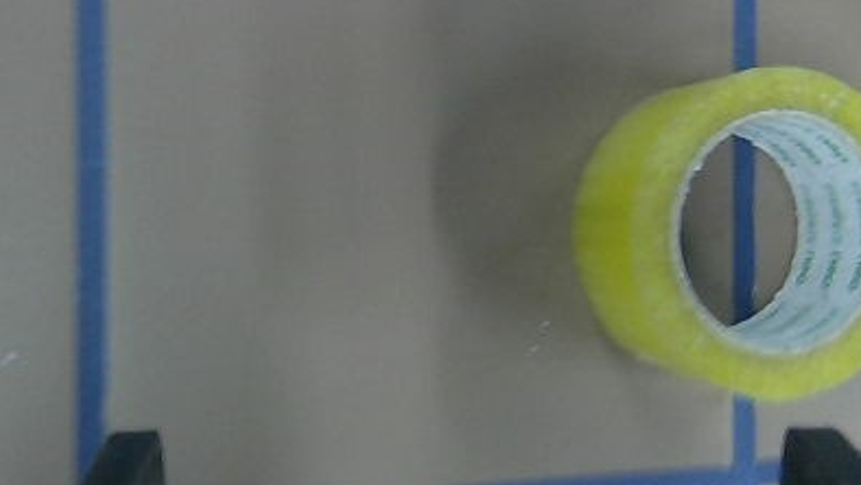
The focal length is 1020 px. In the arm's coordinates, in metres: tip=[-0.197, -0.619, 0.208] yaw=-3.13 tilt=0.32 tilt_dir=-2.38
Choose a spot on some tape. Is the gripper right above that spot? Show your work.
Tape: pixel (842, 302)
Where the gripper would land: (305, 332)
Gap right in the picture ≈ 0.187 m
Gap up in the picture ≈ 0.007 m
Picture right, in the arm's axes = (cos(yaw), sin(yaw)) = (cos(-3.13), sin(-3.13)) = (-1.000, -0.012)
Picture up, in the arm's axes = (-sin(yaw), cos(yaw)) = (0.012, -1.000)
Move = gap right × picture right + gap up × picture up = 0.187 × (-1.000, -0.012) + 0.007 × (0.012, -1.000) = (-0.187, -0.009) m
Target = tip + move = (-0.197, -0.619) + (-0.187, -0.009) = (-0.384, -0.628) m
Length of the move = √((-0.187)² + (-0.009)²) = 0.187 m
Lined up (within 0.02 m)? 0.187 ≥ 0.02, so no
